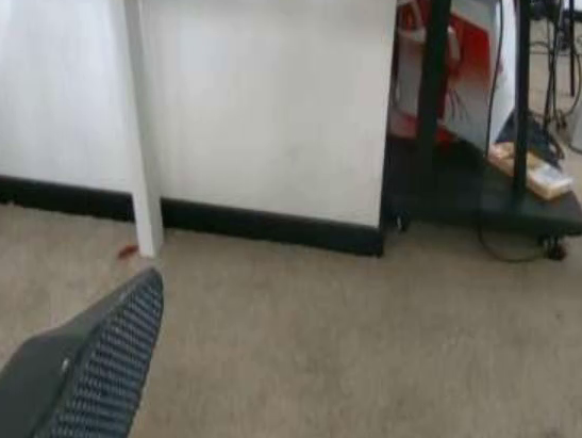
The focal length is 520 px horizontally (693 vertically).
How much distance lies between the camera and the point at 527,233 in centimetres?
100.2

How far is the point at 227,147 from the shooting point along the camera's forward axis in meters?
0.977

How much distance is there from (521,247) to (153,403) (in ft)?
2.482

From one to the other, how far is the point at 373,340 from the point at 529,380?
246mm

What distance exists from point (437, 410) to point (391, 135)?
23.44 inches

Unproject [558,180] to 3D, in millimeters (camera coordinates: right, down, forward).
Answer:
(568, -60, 1049)

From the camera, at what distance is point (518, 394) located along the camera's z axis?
0.752 m

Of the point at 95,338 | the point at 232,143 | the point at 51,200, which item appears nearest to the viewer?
the point at 95,338

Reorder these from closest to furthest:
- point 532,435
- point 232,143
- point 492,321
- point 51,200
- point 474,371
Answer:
point 532,435 → point 474,371 → point 492,321 → point 232,143 → point 51,200

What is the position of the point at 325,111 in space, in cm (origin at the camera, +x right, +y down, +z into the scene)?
(6.5, -14.2, 92.3)

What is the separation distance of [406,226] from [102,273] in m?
0.597

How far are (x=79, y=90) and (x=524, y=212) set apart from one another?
87.1 cm

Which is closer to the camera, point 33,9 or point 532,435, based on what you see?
point 532,435

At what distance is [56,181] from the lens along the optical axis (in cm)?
106.6

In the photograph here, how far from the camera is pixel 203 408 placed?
0.725m

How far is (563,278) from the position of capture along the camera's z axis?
38.10 inches

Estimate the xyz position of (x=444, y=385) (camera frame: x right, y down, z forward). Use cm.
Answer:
(23.5, 18.9, 76.4)

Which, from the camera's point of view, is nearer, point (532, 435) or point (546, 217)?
point (532, 435)

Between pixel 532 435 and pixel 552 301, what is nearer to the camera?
pixel 532 435

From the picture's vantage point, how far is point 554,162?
114.8cm

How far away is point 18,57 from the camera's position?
38.44 inches

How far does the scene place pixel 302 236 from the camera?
101.3cm

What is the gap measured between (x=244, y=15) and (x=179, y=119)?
0.197 m
